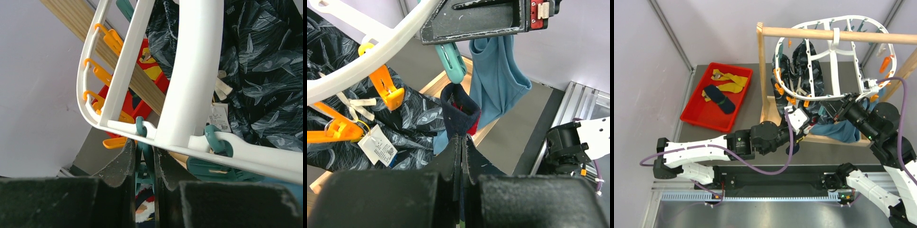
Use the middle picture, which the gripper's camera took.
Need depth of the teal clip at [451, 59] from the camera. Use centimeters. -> 15.4 centimeters
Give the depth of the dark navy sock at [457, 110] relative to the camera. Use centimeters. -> 14.5 centimeters
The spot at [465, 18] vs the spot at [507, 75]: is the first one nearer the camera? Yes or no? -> yes
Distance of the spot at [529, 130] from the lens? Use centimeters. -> 53.9 centimeters
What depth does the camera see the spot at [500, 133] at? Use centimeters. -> 53.7 centimeters
